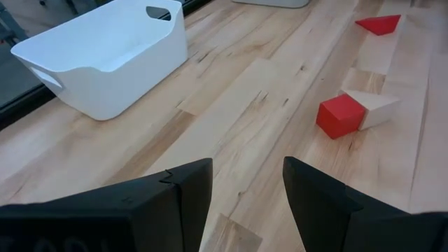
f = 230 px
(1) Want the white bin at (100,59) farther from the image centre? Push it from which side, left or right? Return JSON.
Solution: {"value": "right"}
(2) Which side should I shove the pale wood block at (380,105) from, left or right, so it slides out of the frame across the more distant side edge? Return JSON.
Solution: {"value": "right"}
